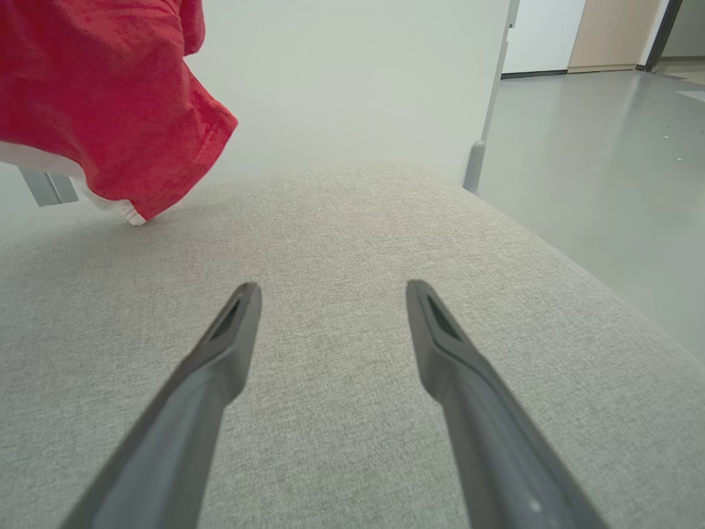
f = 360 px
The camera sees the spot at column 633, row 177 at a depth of 180 cm.
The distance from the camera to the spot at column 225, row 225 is 34 cm.
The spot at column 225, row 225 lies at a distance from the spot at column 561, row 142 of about 232 cm.
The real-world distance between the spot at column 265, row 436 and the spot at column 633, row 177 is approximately 218 cm.
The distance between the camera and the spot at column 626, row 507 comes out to 17 cm.
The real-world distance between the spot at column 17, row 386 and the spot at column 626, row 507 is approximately 33 cm.
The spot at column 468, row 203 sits 43 cm from the camera.
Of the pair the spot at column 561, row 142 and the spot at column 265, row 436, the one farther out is the spot at column 561, row 142.
